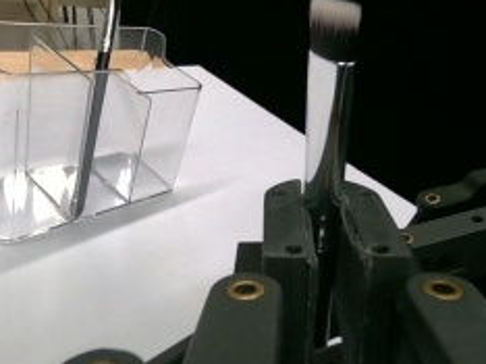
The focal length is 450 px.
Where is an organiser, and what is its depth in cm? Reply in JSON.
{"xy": [23, 73], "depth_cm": 19.5}
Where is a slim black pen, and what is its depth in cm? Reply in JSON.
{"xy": [111, 17], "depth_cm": 27.6}
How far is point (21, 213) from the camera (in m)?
0.24
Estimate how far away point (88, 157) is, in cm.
25.2
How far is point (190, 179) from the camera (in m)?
0.36
